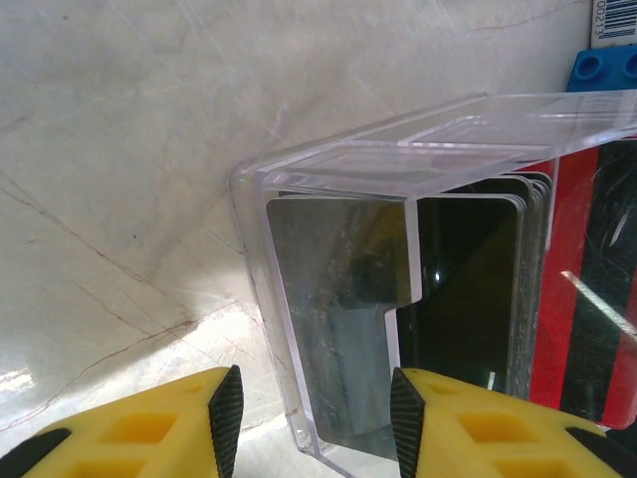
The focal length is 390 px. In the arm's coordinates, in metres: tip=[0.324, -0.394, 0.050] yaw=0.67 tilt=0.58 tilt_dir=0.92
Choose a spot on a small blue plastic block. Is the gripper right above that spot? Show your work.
Small blue plastic block: pixel (604, 69)
Where the gripper would land: (262, 332)
Error right in the picture ~ 0.133 m
Error up in the picture ~ 0.077 m
Picture right, in the arm's axes = (cos(yaw), sin(yaw)) = (cos(0.67), sin(0.67)) = (0.784, 0.621)
Picture up, in the arm's axes = (-sin(yaw), cos(yaw)) = (-0.621, 0.784)
Move = error right * picture right + error up * picture up = 0.133 * (0.784, 0.621) + 0.077 * (-0.621, 0.784) = (0.056, 0.143) m
Target = tip + move = (0.324, -0.394) + (0.056, 0.143) = (0.380, -0.251) m
Length of the move = sqrt(0.056**2 + 0.143**2) = 0.154 m
Lined up (within 0.02 m)? 0.154 >= 0.02, so no
